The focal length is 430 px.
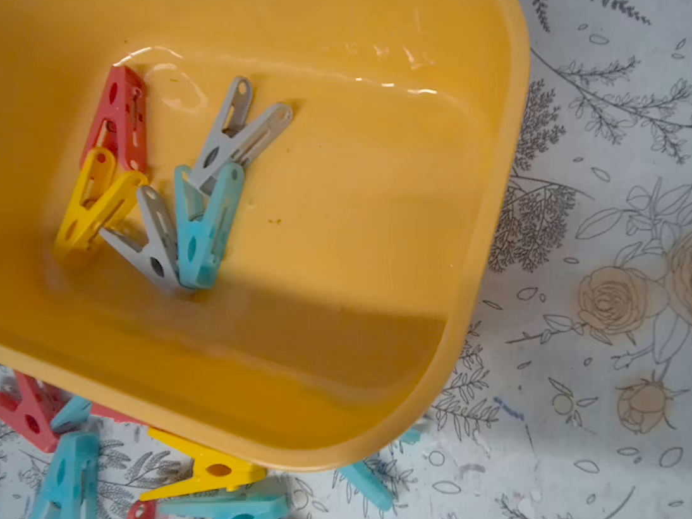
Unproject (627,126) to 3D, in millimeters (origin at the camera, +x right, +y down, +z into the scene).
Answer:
(121, -54, 168)

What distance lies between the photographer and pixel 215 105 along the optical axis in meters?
0.246

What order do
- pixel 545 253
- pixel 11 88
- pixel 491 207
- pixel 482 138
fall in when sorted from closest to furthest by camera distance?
pixel 491 207 < pixel 545 253 < pixel 482 138 < pixel 11 88

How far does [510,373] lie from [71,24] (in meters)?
0.263

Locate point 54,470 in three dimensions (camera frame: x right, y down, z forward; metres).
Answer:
(-0.130, 0.092, 0.218)

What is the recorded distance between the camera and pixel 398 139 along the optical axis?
8.06 inches

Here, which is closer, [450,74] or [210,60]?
[450,74]

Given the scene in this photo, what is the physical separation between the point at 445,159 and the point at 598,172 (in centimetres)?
6.7

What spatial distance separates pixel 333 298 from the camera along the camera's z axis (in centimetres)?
19.8

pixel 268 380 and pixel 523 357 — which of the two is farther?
pixel 268 380

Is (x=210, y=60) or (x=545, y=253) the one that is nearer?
(x=545, y=253)

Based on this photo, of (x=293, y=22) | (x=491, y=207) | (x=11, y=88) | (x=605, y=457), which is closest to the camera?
(x=491, y=207)

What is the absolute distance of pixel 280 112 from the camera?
0.223 metres

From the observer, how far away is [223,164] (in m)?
0.219

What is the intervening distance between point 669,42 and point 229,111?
20.4 cm

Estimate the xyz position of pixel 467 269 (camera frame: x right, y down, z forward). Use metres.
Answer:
(0.034, 0.003, 0.114)

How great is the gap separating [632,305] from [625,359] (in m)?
0.021

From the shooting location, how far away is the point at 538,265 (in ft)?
0.553

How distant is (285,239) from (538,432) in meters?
0.140

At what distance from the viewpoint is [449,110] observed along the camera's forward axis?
0.199m

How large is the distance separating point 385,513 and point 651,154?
0.590 feet

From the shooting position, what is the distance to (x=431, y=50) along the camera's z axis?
0.625ft

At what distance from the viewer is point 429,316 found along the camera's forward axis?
0.180 metres
